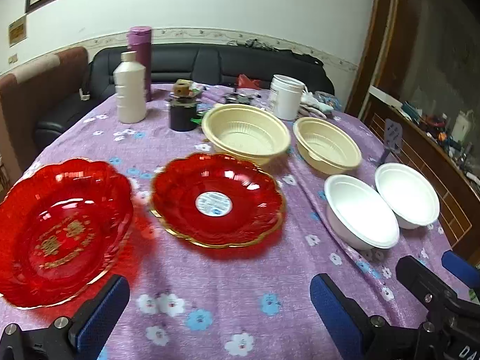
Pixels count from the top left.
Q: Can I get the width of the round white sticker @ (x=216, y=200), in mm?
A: About 48 mm
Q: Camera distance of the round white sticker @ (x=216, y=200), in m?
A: About 0.282 m
